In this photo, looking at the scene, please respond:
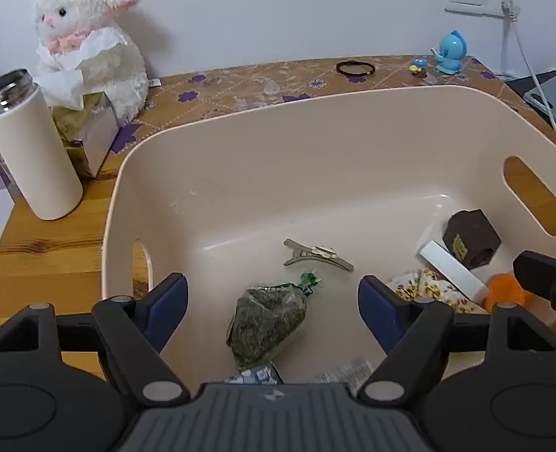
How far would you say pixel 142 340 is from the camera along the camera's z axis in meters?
0.080

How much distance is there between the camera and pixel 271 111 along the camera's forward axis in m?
0.257

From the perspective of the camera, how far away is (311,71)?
21.28 inches

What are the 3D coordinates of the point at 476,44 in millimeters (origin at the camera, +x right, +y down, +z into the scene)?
(381, -334, 584)

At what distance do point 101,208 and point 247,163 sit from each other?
18.4 centimetres

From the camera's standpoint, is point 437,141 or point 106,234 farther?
point 437,141

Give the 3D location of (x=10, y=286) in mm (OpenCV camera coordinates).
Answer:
(-258, 66, 297)

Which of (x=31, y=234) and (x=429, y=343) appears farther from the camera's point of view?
(x=31, y=234)

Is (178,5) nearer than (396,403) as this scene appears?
No

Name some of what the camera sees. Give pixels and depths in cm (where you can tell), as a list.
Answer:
- tissue box (91,123): 38.4 cm
- white thermos (31,146): 29.0 cm
- hair clip (317,255): 30.5 cm
- blue figurine (451,52): 50.8 cm
- hair tie (355,67)
- blue blind box (254,375): 22.3 cm

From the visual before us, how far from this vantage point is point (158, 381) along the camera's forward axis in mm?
66

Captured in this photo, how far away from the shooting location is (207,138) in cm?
25.6

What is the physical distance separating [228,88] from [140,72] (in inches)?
5.16

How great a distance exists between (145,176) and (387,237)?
0.205m

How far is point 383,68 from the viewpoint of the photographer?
1.779 feet

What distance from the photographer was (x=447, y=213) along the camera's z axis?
1.090 ft

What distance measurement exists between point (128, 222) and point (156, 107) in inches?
13.11

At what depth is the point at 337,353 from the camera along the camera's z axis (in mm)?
255
